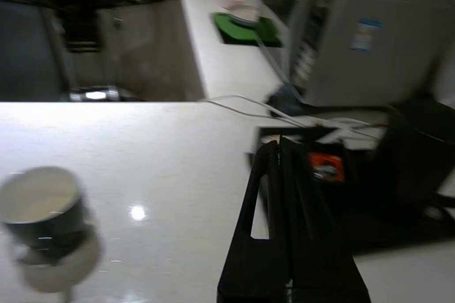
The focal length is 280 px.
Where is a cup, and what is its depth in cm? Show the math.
Position in the image: (37, 200)
Opposite edges: (14, 174), (80, 244)
Apparent size = sqrt((80 - 14)**2 + (244 - 174)**2) = 96 px
Real size ~ 11.5 cm
Distance from the camera = focal length * real size / apparent size = 280 * 11.5 / 96 = 33.5 cm
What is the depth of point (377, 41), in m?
0.631
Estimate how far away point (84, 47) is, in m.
1.294
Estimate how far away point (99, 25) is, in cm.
126.0
